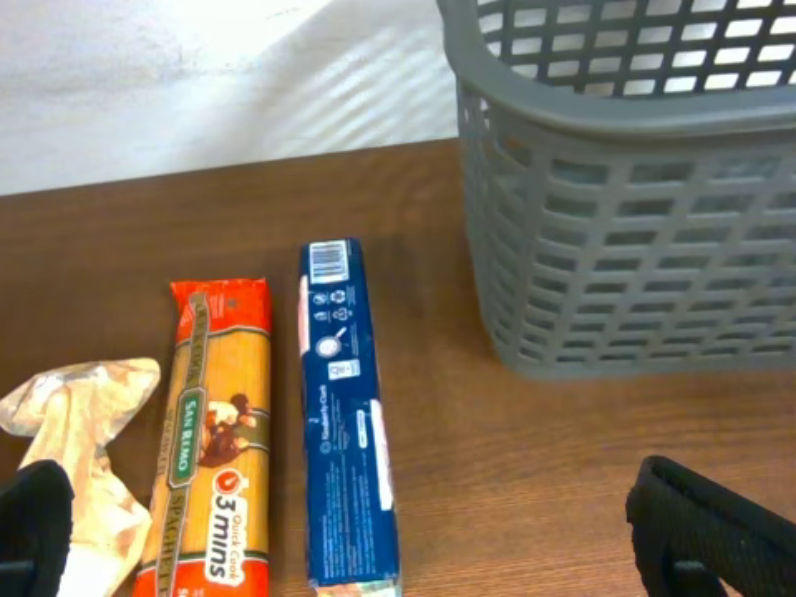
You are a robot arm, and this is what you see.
Give me the fingertip distance to the basket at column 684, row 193. (in cm) Round it. -> ~23 cm
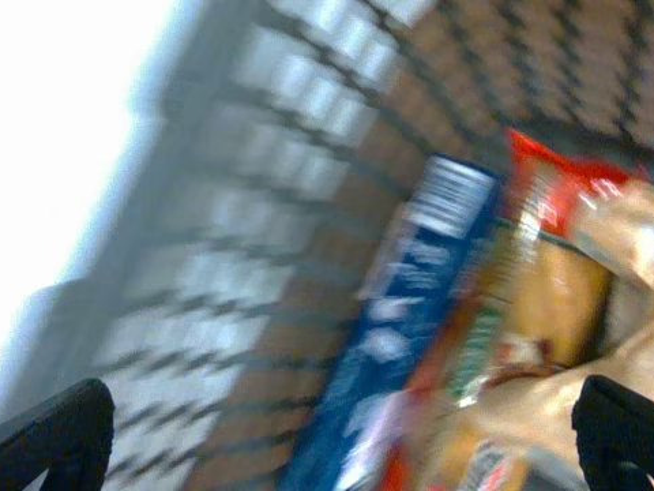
Give me the fingertip distance to the packet at column 348, row 435. (in cm) Round it. -> ~23 cm
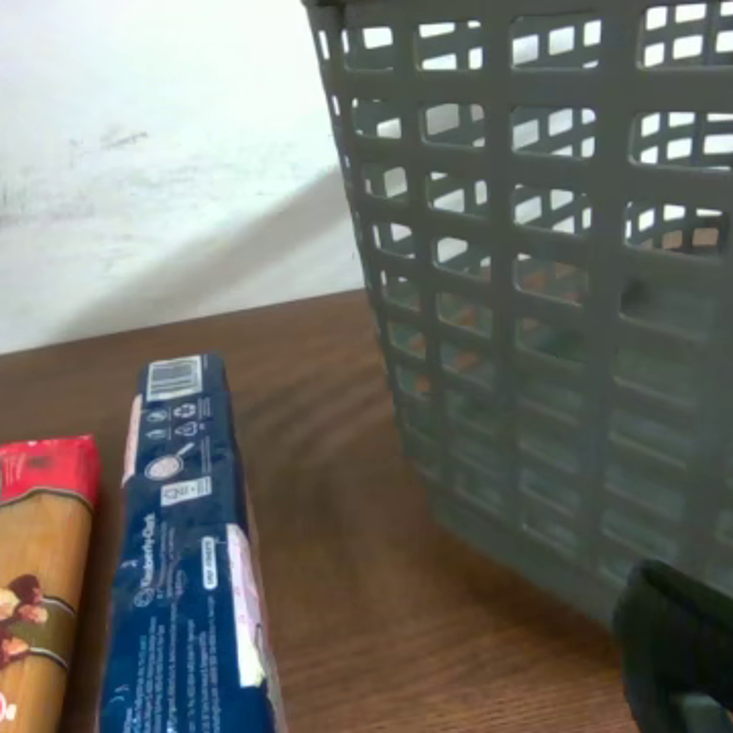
Give me the fingertip distance to the basket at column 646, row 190. (in cm) Round it. -> ~14 cm
